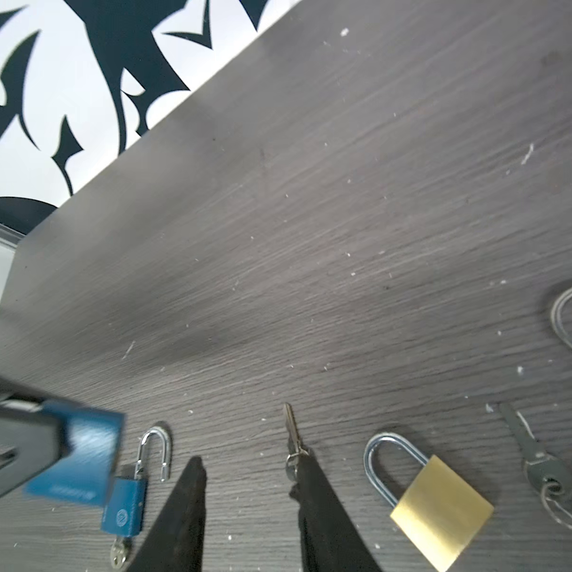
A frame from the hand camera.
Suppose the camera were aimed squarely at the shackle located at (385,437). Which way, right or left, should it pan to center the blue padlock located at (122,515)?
Left
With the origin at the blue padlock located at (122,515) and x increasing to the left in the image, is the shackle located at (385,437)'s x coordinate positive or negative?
Negative
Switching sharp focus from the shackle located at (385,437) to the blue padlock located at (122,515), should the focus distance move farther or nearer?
Farther
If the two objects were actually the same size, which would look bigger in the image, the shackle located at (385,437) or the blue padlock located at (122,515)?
The shackle
